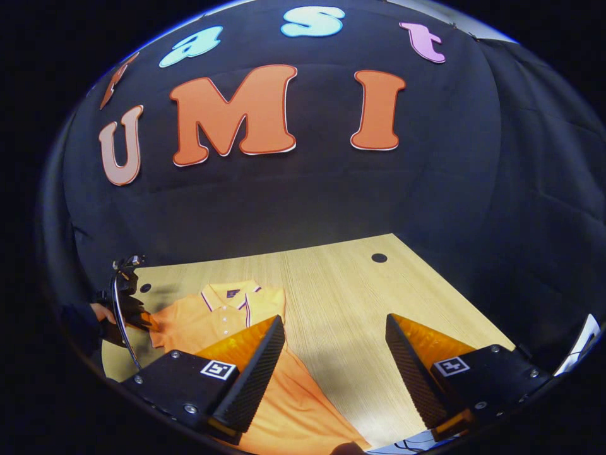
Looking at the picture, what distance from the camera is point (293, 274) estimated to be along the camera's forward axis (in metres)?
0.573

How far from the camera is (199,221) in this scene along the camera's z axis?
0.581 meters

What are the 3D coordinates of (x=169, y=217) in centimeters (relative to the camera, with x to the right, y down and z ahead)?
(-43.5, -4.1, 55.3)

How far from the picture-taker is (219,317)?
1.368 feet

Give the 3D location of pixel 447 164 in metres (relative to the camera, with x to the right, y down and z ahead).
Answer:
(0.511, -0.267, 0.565)

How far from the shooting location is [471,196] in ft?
1.690

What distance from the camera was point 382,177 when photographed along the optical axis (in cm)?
58.5

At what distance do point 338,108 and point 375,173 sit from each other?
25.1 cm

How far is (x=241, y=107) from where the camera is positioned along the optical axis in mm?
408

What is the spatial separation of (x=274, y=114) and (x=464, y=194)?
2.205ft

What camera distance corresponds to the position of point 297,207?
60.9 centimetres

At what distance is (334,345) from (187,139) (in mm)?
648

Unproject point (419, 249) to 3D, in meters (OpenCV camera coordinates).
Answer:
(0.521, 0.114, 0.800)

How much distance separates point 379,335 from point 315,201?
44.6 cm

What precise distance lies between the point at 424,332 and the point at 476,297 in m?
0.828

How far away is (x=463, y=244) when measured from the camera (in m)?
0.591

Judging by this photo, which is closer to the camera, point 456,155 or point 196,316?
point 196,316

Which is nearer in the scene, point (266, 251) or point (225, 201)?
point (225, 201)

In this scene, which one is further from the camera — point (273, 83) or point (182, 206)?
point (182, 206)

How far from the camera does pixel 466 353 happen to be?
2.14 inches

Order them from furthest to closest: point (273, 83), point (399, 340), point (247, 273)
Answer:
point (247, 273), point (273, 83), point (399, 340)

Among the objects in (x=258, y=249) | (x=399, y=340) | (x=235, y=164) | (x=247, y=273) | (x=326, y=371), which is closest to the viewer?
(x=399, y=340)

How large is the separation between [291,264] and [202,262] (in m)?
0.331
